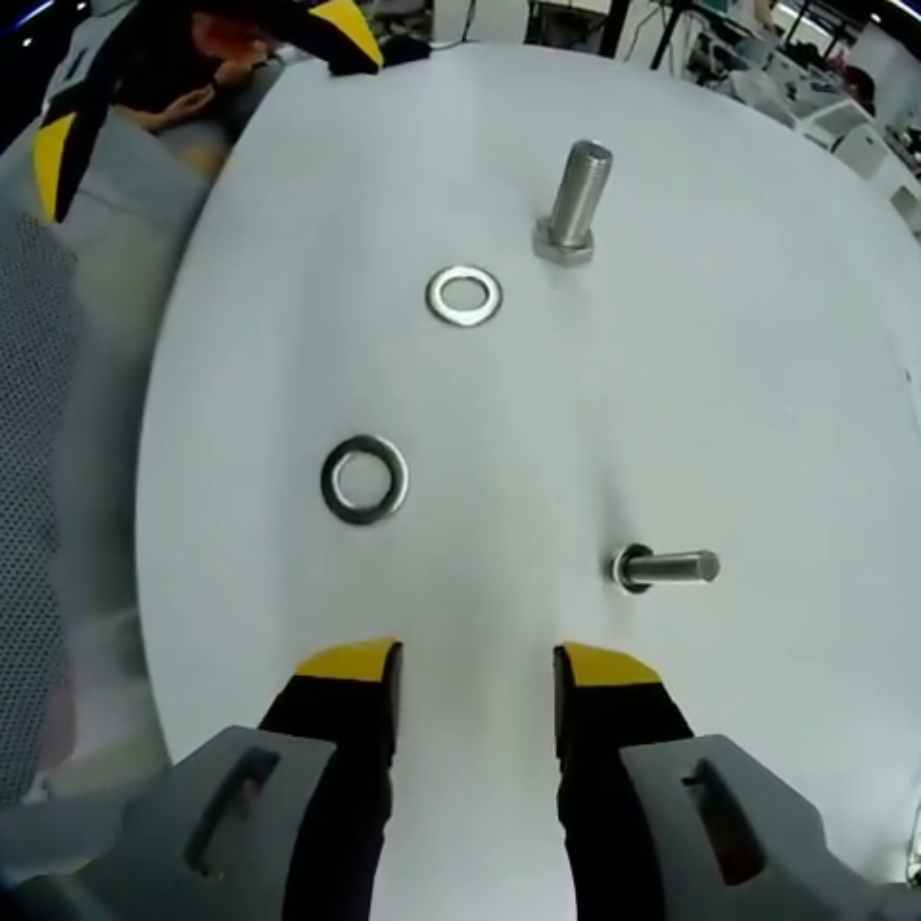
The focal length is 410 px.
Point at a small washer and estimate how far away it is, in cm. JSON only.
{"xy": [380, 449], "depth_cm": 15.9}
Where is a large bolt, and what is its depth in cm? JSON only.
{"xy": [559, 235], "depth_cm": 17.3}
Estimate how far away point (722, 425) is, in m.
0.17
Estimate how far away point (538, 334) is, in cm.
17.5
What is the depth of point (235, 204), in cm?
19.8
